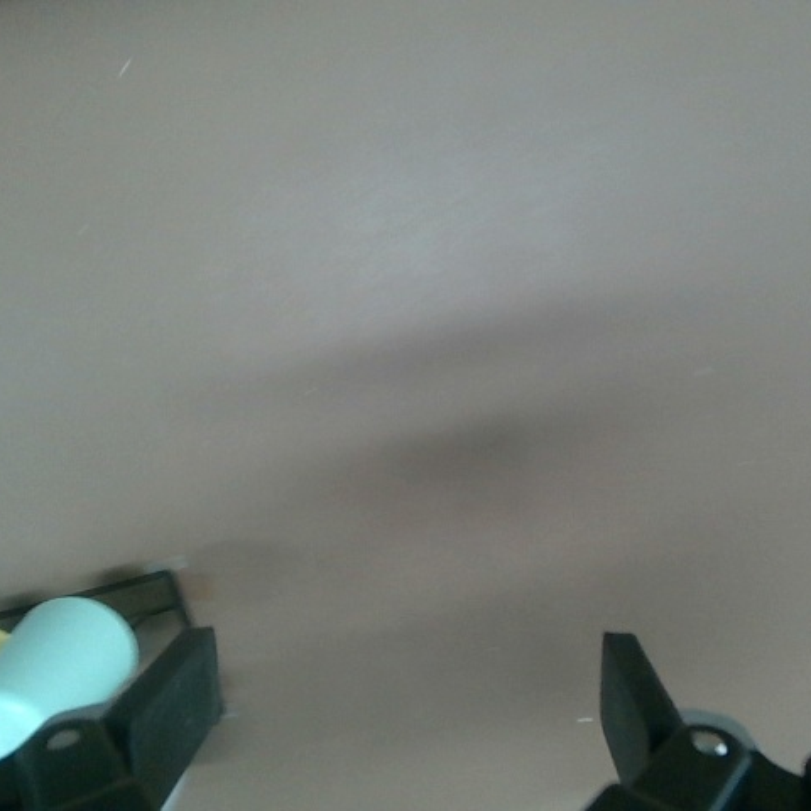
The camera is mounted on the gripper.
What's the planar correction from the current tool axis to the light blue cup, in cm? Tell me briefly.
That's 21.4 cm to the left and 10.9 cm down.
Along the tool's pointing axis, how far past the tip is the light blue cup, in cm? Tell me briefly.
20.6 cm in the pointing direction.
